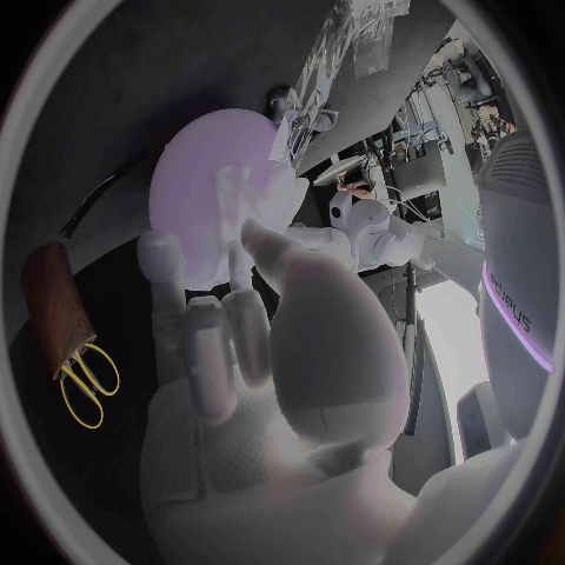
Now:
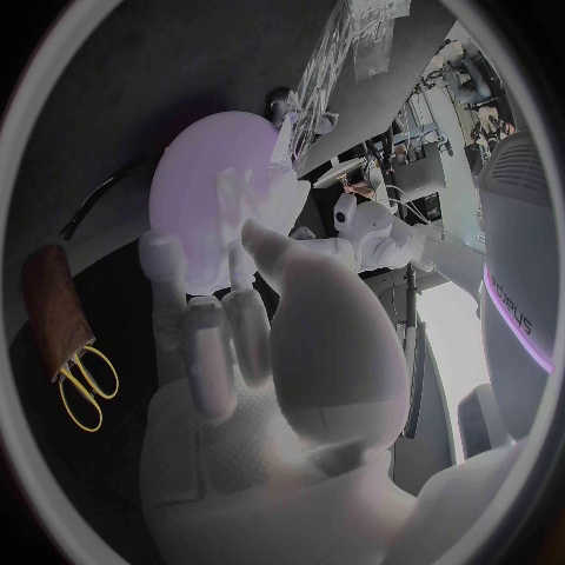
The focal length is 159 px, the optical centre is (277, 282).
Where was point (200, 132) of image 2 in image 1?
[200, 130]
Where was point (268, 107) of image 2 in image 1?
[268, 105]
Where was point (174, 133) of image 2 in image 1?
[174, 131]
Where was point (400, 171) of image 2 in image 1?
[400, 169]
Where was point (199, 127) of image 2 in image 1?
[199, 125]
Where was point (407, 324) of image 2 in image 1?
[407, 321]
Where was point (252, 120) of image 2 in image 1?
[252, 118]
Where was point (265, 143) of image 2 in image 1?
[264, 140]
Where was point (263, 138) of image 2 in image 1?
[262, 136]
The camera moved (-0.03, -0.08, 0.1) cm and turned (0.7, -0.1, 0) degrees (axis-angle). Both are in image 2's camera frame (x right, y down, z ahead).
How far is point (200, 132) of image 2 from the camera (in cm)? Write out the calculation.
Match in image 1: (200, 130)
Lens distortion: too large to triangulate
Depth by eye ~ 10.4 cm
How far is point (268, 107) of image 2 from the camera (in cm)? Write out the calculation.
Match in image 1: (268, 105)
Lens distortion: too large to triangulate
Depth by eye ~ 16.5 cm
